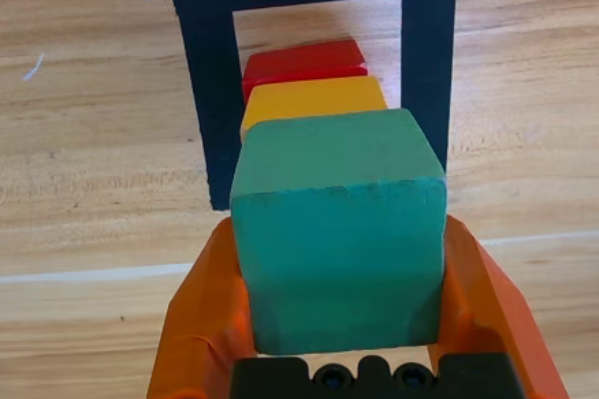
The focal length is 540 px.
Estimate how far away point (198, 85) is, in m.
0.210
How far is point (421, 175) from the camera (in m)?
0.097
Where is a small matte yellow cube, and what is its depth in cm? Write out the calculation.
Pixel: (307, 99)
Edges: (244, 113), (380, 84)
Span in pixels = √((380 - 244)² + (113 - 84)²) = 139 px
Actual span ≈ 4.1 cm
Distance from the camera = focal length × actual span / span in pixels = 540 × 4.1 / 139 = 15.9 cm
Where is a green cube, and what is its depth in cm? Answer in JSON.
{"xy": [339, 197], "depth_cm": 9.8}
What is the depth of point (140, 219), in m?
0.239
